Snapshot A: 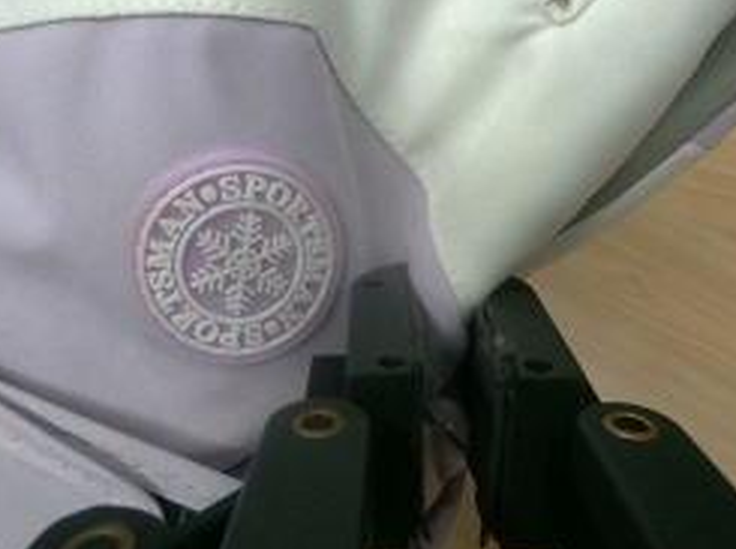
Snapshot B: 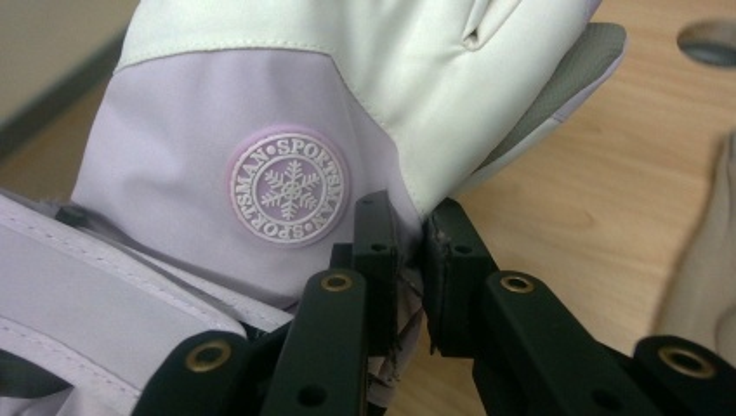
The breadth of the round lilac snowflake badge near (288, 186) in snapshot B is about 27 mm.
